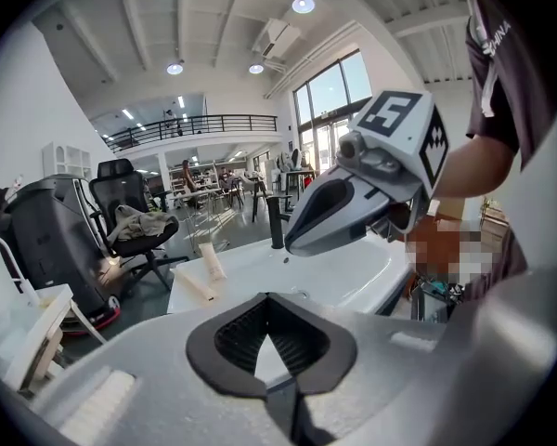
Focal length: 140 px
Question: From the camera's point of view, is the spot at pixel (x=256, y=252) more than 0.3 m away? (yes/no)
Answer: yes

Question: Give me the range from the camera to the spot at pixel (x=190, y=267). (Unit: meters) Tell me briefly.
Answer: The depth is 0.39 m.

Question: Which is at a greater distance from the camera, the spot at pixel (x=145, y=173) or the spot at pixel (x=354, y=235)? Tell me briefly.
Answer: The spot at pixel (x=145, y=173) sits farther back.

